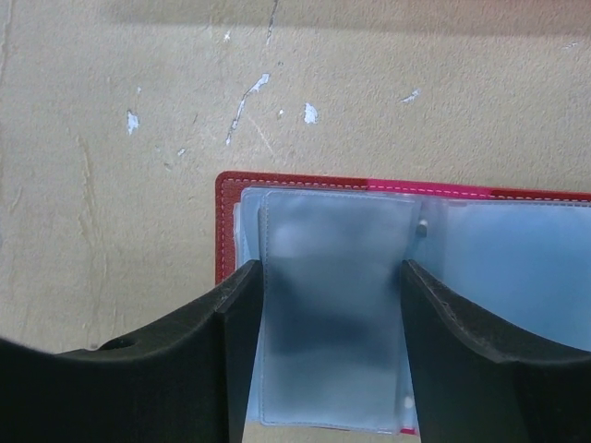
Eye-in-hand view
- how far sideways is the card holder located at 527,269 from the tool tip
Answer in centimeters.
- right: 7.2 cm
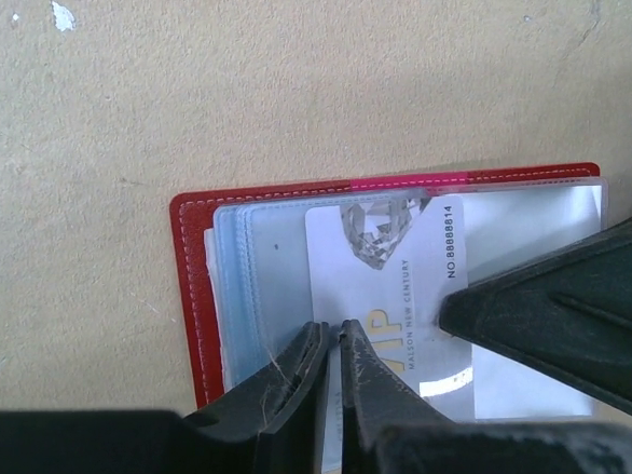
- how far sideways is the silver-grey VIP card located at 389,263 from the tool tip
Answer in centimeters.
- right: 1.9 cm
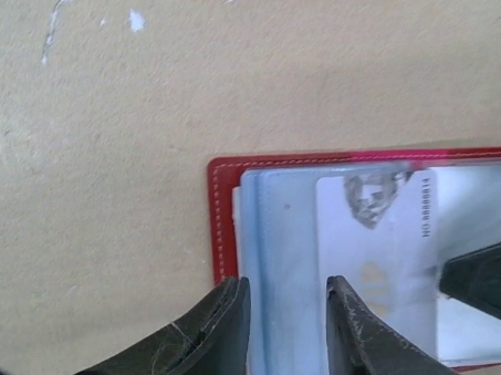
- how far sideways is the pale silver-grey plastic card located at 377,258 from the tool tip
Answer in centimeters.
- right: 3.6 cm
